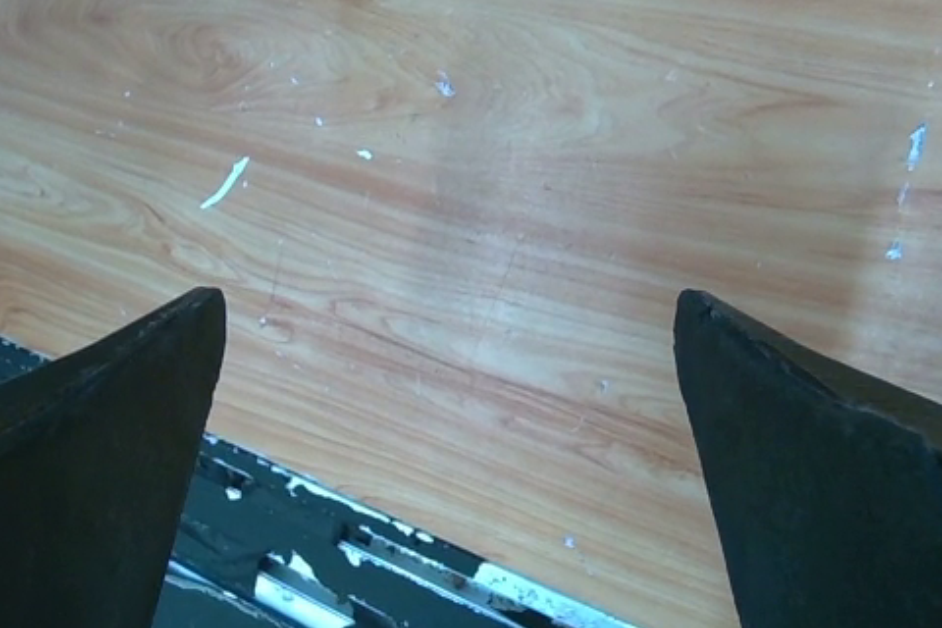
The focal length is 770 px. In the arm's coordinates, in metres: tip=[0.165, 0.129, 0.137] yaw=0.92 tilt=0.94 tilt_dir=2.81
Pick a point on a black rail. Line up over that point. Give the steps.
Black rail: pixel (420, 587)
Spot straight below the gripper: (581, 266)
Offset right in the image ≈ -0.064 m
Offset up in the image ≈ -0.127 m
Image right, in the arm's axes = (cos(yaw), sin(yaw)) = (cos(0.92), sin(0.92)) = (0.606, 0.796)
Image up, in the arm's axes = (-sin(yaw), cos(yaw)) = (-0.796, 0.606)
Move = offset right × image right + offset up × image up = -0.064 × (0.606, 0.796) + (-0.127) × (-0.796, 0.606) = (0.062, -0.128) m
Goal = tip + move = (0.165, 0.129) + (0.062, -0.128) = (0.227, 0.001) m
Distance to move = √(0.062² + (-0.128)²) = 0.142 m
Lined up before the move (within 0.02 m)? 0.142 ≥ 0.02, so no
